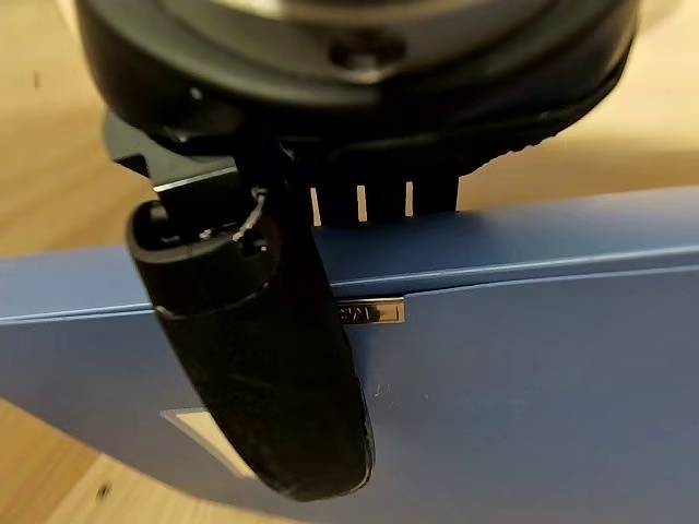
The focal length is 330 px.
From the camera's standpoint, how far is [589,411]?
97mm

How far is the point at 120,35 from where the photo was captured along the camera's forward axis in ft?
0.142

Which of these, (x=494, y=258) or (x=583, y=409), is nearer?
(x=494, y=258)

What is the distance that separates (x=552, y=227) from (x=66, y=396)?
0.169 metres

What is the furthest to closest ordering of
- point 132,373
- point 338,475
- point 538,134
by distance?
point 132,373 > point 338,475 > point 538,134

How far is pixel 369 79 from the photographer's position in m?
0.048

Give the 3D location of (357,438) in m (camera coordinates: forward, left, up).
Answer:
(0.082, -0.002, -0.041)

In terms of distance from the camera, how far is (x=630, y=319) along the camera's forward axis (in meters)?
0.070

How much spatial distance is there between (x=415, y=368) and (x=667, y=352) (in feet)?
0.195

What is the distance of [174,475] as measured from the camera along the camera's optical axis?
16.5 centimetres

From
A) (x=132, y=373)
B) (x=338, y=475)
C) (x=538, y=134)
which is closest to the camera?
(x=538, y=134)

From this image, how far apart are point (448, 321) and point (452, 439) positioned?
2.39 inches

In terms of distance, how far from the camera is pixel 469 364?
3.40 inches

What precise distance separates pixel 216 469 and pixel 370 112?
17.1 centimetres

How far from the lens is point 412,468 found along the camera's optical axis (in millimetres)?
131

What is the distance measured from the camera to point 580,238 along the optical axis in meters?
0.067

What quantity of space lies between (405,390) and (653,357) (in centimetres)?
6.1

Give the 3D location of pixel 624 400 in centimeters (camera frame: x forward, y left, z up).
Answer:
(9.2, -7.6, -3.5)

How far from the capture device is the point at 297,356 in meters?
0.065

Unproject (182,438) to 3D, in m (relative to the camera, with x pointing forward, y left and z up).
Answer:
(0.138, 0.069, -0.069)

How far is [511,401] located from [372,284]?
0.060 meters

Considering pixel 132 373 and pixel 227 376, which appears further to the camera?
pixel 132 373

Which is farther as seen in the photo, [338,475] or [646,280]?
[338,475]
